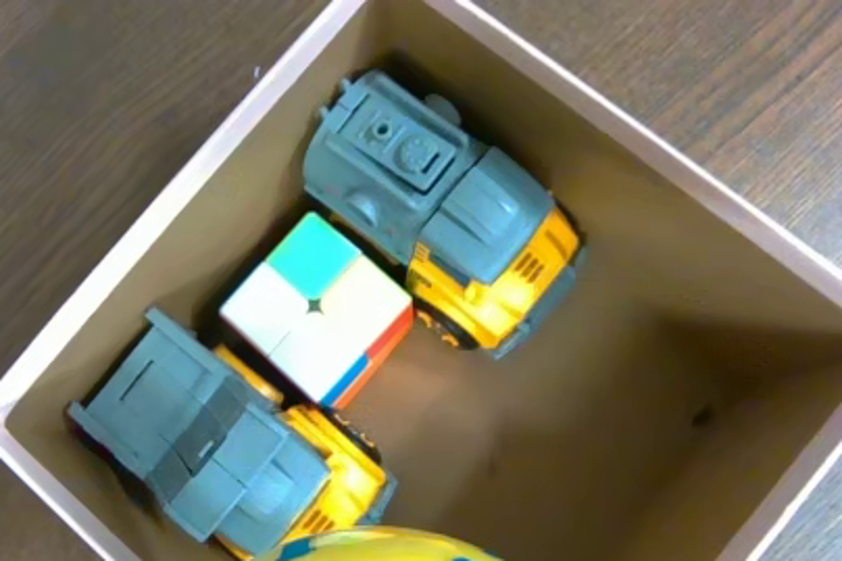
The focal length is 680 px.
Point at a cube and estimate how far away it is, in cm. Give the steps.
Position in the image: (317, 309)
Endpoints: (275, 364), (370, 262)
Apparent span = sqrt((370 - 275)**2 + (364 - 262)**2) = 139 px
Physical span ~ 4.9 cm
Depth = focal length * physical span / apparent span = 680 * 4.9 / 139 = 24.0 cm
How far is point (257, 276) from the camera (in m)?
0.244
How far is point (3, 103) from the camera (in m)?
0.317
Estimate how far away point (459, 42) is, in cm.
21.0
